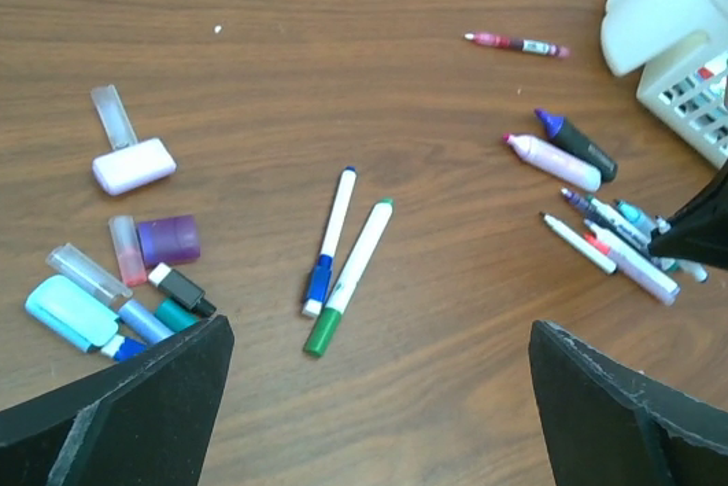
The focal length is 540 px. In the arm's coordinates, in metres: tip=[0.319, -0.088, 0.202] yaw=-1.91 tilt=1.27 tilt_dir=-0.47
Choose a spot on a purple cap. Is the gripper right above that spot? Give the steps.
Purple cap: pixel (169, 239)
Spot straight below the gripper: (260, 403)
Error right in the image ~ -0.064 m
Error up in the image ~ 0.086 m
Image right, in the arm's axes = (cos(yaw), sin(yaw)) = (cos(-1.91), sin(-1.91)) = (-0.333, -0.943)
Image up, in the arm's axes = (-sin(yaw), cos(yaw)) = (0.943, -0.333)
Move = error right * image right + error up * image up = -0.064 * (-0.333, -0.943) + 0.086 * (0.943, -0.333) = (0.102, 0.032) m
Goal = tip + move = (0.319, -0.088) + (0.102, 0.032) = (0.421, -0.056) m
Length of the move = sqrt(0.102**2 + 0.032**2) = 0.107 m
Lined up (within 0.02 m)? 0.107 >= 0.02, so no
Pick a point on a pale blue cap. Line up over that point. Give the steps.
Pale blue cap: pixel (73, 316)
Spot straight below the gripper: (260, 403)
Error right in the image ~ -0.102 m
Error up in the image ~ 0.035 m
Image right, in the arm's axes = (cos(yaw), sin(yaw)) = (cos(-1.91), sin(-1.91)) = (-0.333, -0.943)
Image up, in the arm's axes = (-sin(yaw), cos(yaw)) = (0.943, -0.333)
Move = error right * image right + error up * image up = -0.102 * (-0.333, -0.943) + 0.035 * (0.943, -0.333) = (0.067, 0.085) m
Goal = tip + move = (0.319, -0.088) + (0.067, 0.085) = (0.386, -0.003) m
Length of the move = sqrt(0.067**2 + 0.085**2) = 0.108 m
Lined up already (within 0.02 m)? 0.108 >= 0.02, so no
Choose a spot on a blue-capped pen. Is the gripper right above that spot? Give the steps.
Blue-capped pen: pixel (328, 245)
Spot straight below the gripper: (260, 403)
Error right in the image ~ 0.032 m
Error up in the image ~ 0.102 m
Image right, in the arm's axes = (cos(yaw), sin(yaw)) = (cos(-1.91), sin(-1.91)) = (-0.333, -0.943)
Image up, in the arm's axes = (-sin(yaw), cos(yaw)) = (0.943, -0.333)
Move = error right * image right + error up * image up = 0.032 * (-0.333, -0.943) + 0.102 * (0.943, -0.333) = (0.086, -0.064) m
Goal = tip + move = (0.319, -0.088) + (0.086, -0.064) = (0.405, -0.152) m
Length of the move = sqrt(0.086**2 + (-0.064)**2) = 0.107 m
Lined up (within 0.02 m)? 0.107 >= 0.02, so no
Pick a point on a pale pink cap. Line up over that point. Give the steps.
Pale pink cap: pixel (135, 165)
Spot straight below the gripper: (260, 403)
Error right in the image ~ -0.089 m
Error up in the image ~ 0.126 m
Image right, in the arm's axes = (cos(yaw), sin(yaw)) = (cos(-1.91), sin(-1.91)) = (-0.333, -0.943)
Image up, in the arm's axes = (-sin(yaw), cos(yaw)) = (0.943, -0.333)
Move = error right * image right + error up * image up = -0.089 * (-0.333, -0.943) + 0.126 * (0.943, -0.333) = (0.148, 0.042) m
Goal = tip + move = (0.319, -0.088) + (0.148, 0.042) = (0.467, -0.046) m
Length of the move = sqrt(0.148**2 + 0.042**2) = 0.154 m
Lined up already (within 0.02 m)? 0.154 >= 0.02, so no
